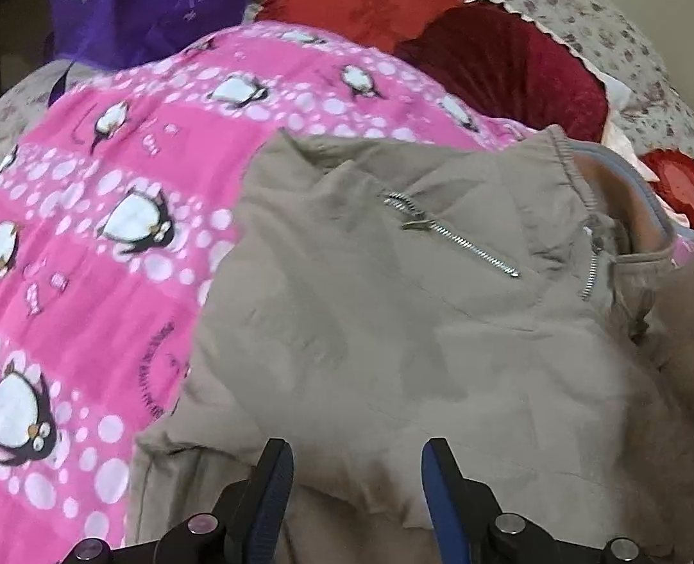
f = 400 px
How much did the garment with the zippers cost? The photo can't show what it cost, so I can't tell.
Please verify whether the lens is less than 300 millimeters from the pink penguin-print blanket at (38, 316). Yes
Say the depth of the khaki jacket at (423, 354). No need to be exact. 206 millimeters
What's the distance from my viewpoint to the surface at (159, 285)? No need to be exact. 203 millimeters
Let me know the depth of the surface at (229, 151). No need to be exact. 255 millimeters
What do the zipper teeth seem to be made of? They seem to be made of silvery metal.
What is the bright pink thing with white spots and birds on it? A penguin-print blanket or bedspread
